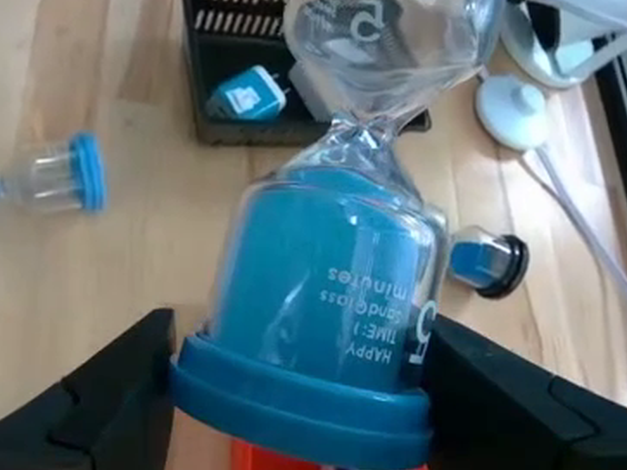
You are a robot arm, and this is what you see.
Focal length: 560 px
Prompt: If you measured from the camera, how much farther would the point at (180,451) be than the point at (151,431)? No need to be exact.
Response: 0.21m

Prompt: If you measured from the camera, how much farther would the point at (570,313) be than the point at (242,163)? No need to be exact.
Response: 0.08m

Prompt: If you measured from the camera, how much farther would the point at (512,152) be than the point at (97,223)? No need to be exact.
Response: 0.17m

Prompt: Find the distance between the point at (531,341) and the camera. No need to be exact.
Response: 0.42m

